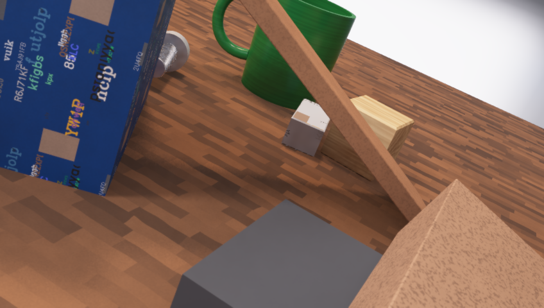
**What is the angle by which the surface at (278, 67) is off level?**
86°.

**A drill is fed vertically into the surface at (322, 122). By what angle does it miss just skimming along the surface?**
90°.

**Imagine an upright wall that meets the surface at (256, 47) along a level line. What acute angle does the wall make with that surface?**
3°.

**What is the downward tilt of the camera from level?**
22°.

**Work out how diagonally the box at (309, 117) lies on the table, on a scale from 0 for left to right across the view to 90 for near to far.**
77°.

